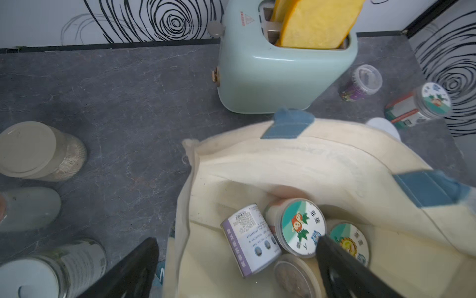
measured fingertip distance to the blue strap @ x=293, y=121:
4 inches.
